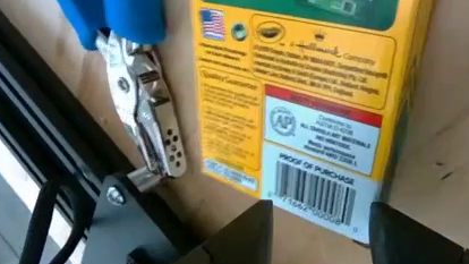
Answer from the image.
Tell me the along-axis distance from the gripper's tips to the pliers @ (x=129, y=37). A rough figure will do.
44 millimetres in the pointing direction.

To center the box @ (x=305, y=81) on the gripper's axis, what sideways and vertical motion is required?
It's 5 millimetres to the left and 39 millimetres up in the gripper's frame.

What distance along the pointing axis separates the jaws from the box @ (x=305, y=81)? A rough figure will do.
6 millimetres along the approach axis.

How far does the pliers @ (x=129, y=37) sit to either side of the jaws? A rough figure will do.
It comes to 67 millimetres to the left.

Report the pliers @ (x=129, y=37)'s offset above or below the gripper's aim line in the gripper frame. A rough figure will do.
Moving 49 millimetres up aligns it.

